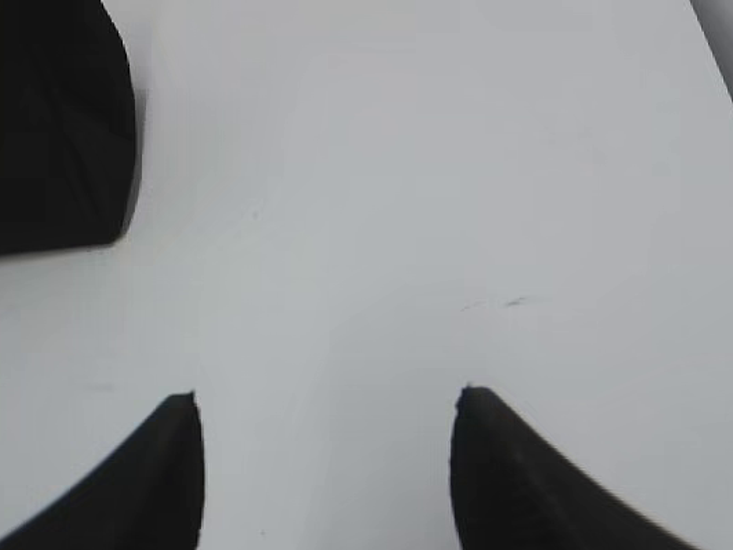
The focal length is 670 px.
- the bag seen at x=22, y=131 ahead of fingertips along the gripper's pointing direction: 26 centimetres.
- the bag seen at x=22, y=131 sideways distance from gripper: Left 15 centimetres.
